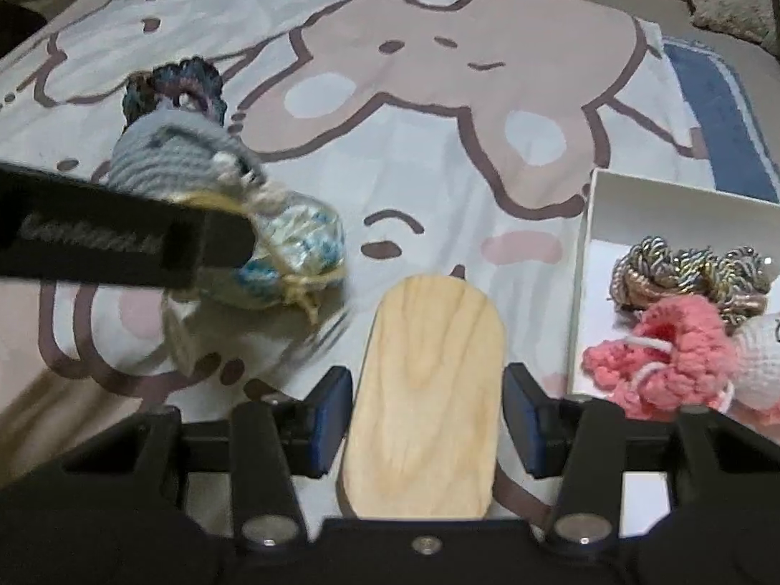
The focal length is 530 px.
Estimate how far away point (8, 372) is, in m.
0.213
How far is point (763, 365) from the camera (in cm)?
19.8
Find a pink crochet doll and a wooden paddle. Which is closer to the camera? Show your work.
Pink crochet doll: at (676, 360), depth ≈ 19.7 cm
Wooden paddle: at (425, 418), depth ≈ 12.6 cm
Comparison: 12.6 < 19.7
Closer: wooden paddle
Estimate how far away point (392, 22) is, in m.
0.485
